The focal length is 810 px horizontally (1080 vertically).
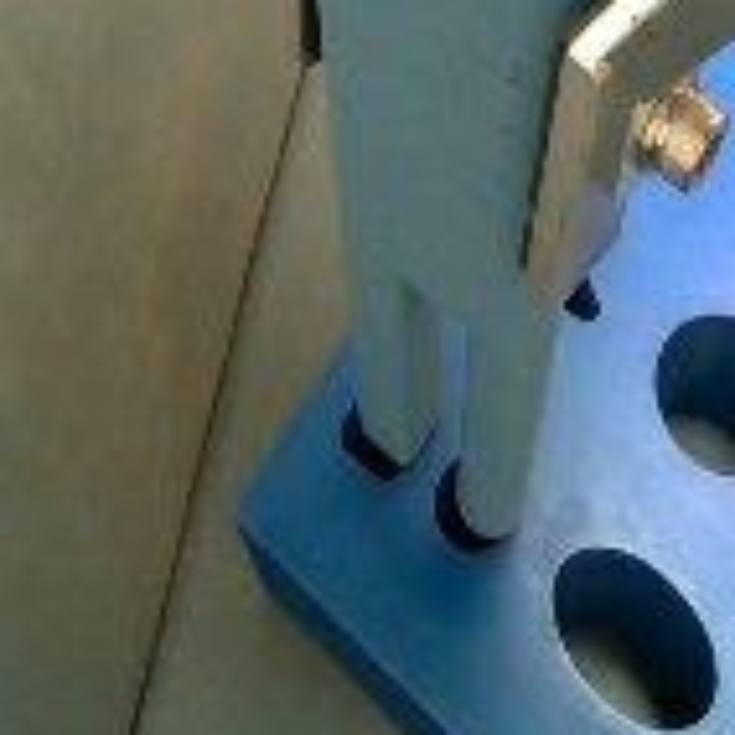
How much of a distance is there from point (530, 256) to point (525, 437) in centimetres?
5.3

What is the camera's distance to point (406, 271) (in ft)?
0.58

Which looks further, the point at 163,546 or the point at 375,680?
the point at 163,546

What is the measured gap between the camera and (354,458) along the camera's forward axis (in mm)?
265

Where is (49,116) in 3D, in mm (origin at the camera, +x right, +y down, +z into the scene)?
(-114, -67, 287)

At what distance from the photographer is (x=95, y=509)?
27.6cm

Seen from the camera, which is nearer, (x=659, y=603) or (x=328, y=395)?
(x=659, y=603)

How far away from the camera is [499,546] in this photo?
0.23 m

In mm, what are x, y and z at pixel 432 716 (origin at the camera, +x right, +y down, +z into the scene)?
(17, 69, 220)

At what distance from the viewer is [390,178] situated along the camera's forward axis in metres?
0.16

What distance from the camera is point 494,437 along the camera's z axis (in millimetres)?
188

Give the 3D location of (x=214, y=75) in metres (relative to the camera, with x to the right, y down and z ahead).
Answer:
(-0.065, -0.094, 0.343)

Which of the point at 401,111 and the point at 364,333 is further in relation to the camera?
the point at 364,333

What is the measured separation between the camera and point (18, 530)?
0.842 ft

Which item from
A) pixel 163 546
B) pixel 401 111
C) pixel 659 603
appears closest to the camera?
pixel 401 111

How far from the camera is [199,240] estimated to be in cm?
32.3

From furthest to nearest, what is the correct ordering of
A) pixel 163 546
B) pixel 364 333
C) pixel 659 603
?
pixel 163 546, pixel 659 603, pixel 364 333

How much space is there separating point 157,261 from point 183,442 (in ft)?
0.17

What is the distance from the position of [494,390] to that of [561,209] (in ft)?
0.18

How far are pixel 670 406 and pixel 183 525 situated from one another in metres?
0.18

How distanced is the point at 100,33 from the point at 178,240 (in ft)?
0.22

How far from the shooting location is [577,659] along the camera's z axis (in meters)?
0.27
